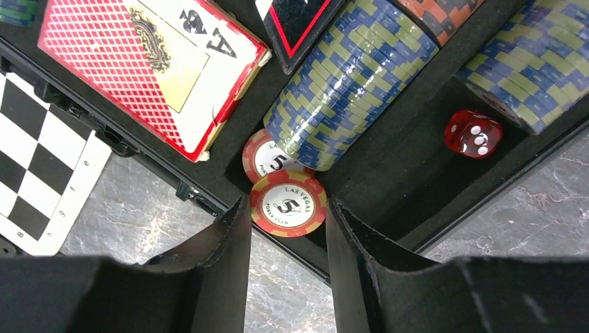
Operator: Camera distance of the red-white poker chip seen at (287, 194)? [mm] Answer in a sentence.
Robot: The camera is separated from the red-white poker chip seen at (287, 194) by 149 mm.
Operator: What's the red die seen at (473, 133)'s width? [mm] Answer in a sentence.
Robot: Measured across, the red die seen at (473, 133) comes to 22 mm.
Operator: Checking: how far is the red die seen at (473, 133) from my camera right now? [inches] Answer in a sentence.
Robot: The camera is separated from the red die seen at (473, 133) by 5.1 in.
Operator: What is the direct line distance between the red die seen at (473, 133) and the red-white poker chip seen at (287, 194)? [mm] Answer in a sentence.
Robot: The real-world distance between the red die seen at (473, 133) and the red-white poker chip seen at (287, 194) is approximately 88 mm.
